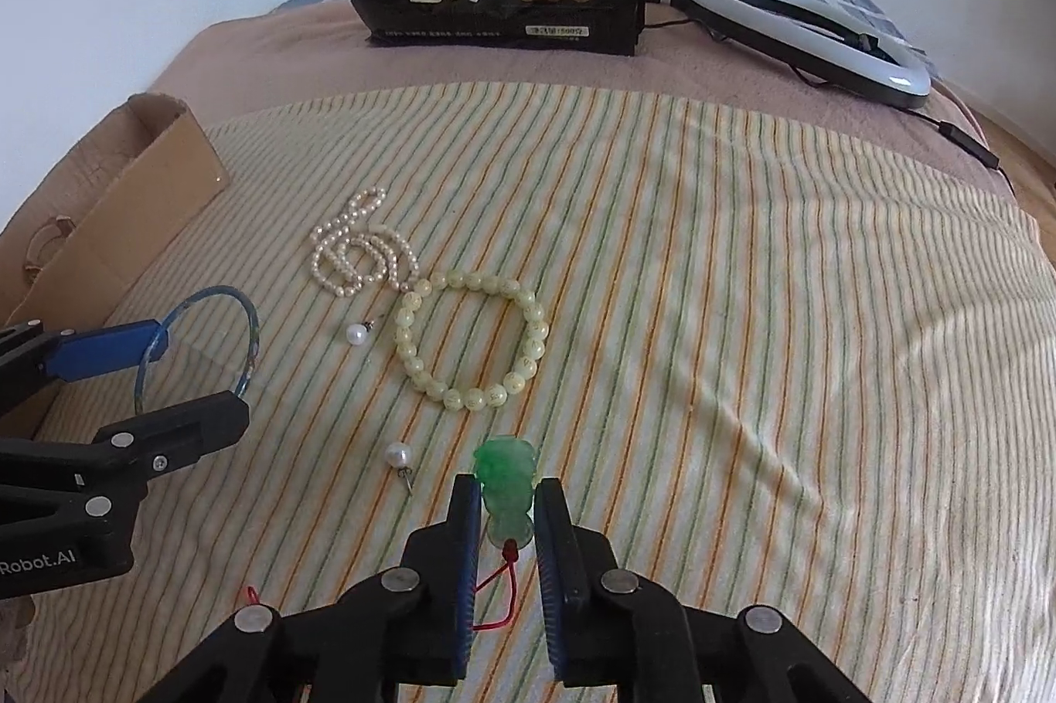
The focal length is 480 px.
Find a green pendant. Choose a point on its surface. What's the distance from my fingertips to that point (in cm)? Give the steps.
Where the fingertips would meet: at (504, 495), depth ~ 12.9 cm
Green pendant: at (507, 470), depth ~ 12.3 cm
Ahead = object depth - fingertip depth = 12.3 - 12.9 = -0.6 cm
Right of the fingertips ~ 0.1 cm
Down from the fingertips ~ -0.9 cm
Straight-line distance = sqrt(ahead**2 + right**2 + down**2) = sqrt((-0.6)**2 + 0.1**2 + (-0.9)**2) = 1.1 cm
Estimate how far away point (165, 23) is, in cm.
41.1
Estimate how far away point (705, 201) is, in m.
0.196
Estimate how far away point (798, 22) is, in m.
0.321
